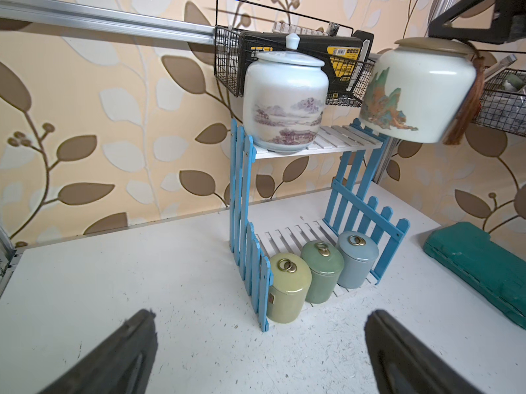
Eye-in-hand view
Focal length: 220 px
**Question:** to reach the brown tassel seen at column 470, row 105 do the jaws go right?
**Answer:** yes

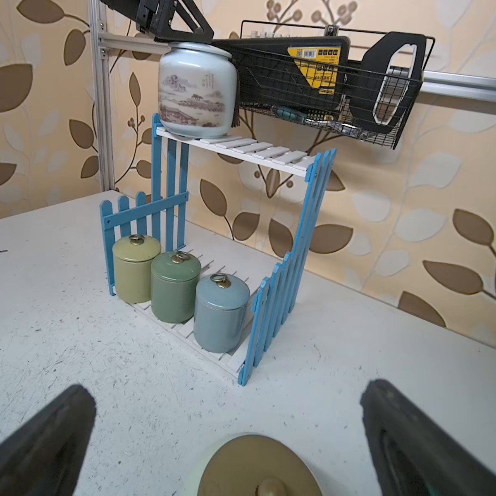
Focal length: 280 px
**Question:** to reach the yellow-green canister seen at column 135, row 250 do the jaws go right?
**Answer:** no

